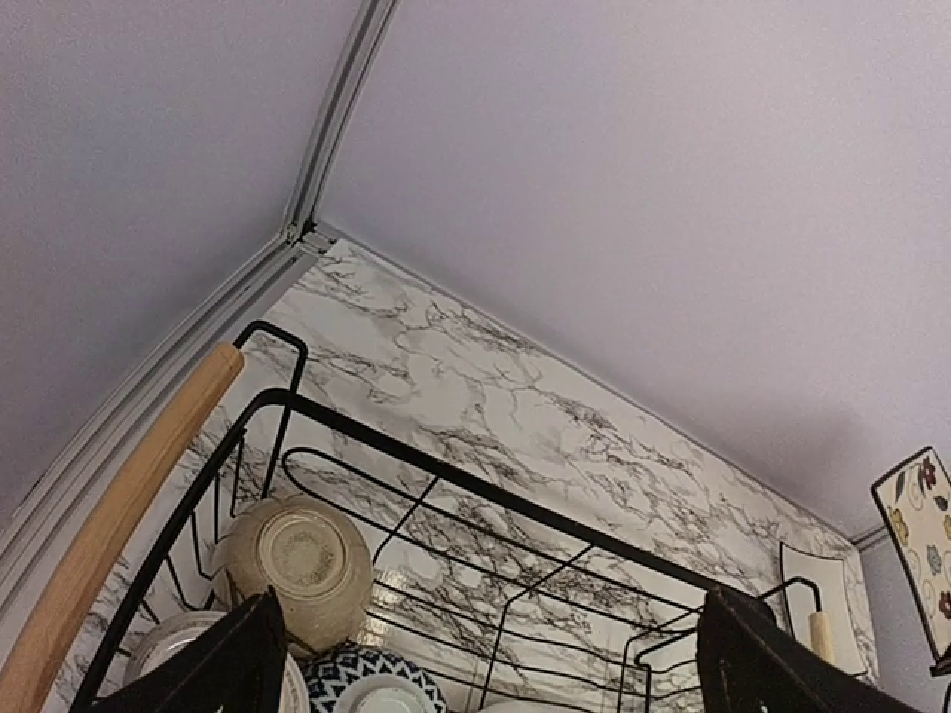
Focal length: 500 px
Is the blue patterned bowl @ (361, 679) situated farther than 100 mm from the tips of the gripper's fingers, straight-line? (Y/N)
Y

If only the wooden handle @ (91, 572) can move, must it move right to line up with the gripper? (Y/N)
Y

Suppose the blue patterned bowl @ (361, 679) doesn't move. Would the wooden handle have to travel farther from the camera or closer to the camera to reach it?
farther

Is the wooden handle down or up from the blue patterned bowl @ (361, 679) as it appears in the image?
up

